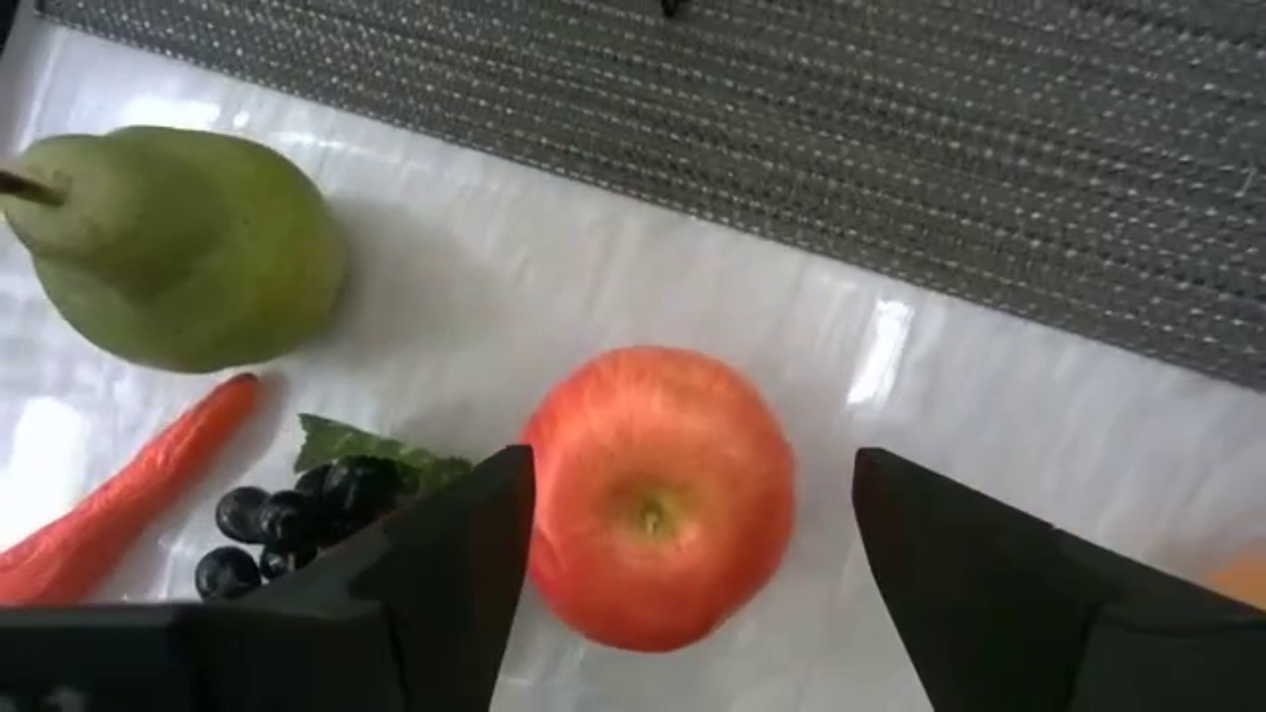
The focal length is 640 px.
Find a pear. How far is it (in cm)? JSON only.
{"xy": [177, 250], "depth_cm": 16.3}
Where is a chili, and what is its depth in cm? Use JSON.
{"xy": [119, 503], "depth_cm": 21.4}
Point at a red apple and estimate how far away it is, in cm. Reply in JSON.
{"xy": [659, 493], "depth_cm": 14.1}
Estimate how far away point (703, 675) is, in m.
0.188
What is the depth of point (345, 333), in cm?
21.2
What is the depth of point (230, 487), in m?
0.215
